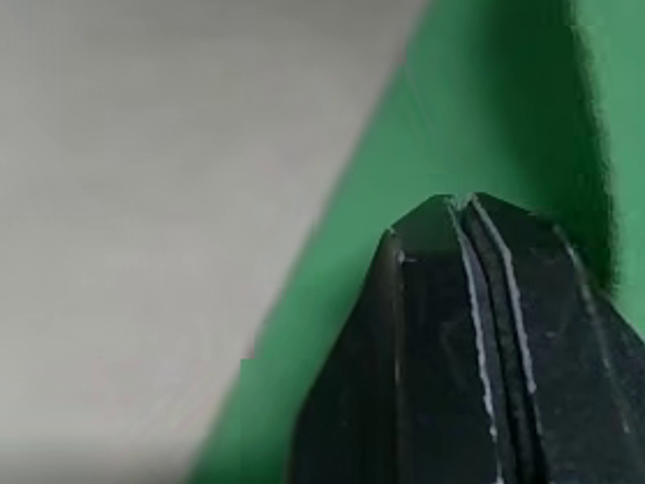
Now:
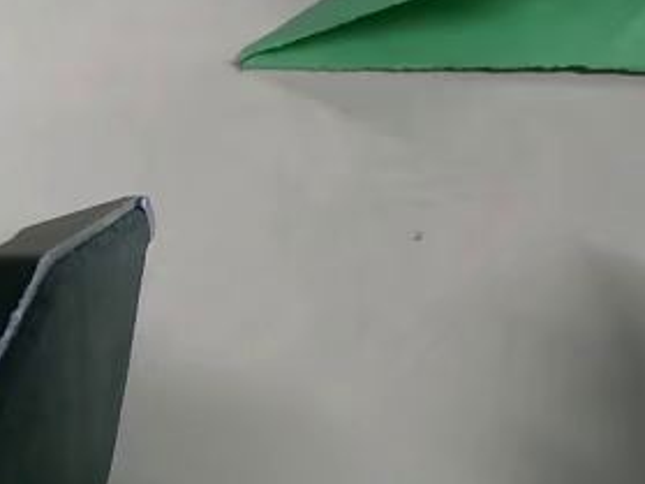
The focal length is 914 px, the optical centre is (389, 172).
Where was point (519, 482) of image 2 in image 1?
out of view
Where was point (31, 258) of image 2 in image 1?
on the gripper
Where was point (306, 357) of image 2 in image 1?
out of view
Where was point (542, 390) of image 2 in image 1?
out of view
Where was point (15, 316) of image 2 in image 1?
on the gripper
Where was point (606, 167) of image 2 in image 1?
out of view
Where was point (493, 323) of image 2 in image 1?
out of view
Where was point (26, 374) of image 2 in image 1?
on the gripper
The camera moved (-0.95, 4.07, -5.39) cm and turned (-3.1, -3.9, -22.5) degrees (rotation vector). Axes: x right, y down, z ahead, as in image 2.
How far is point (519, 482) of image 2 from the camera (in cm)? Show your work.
Same point in image 1: out of view, so can't triangulate
Depth by eye ~ 11.0 cm
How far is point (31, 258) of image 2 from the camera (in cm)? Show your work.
Same point in image 1: it moves with the camera, so can't triangulate
Depth by eye ~ 7.4 cm
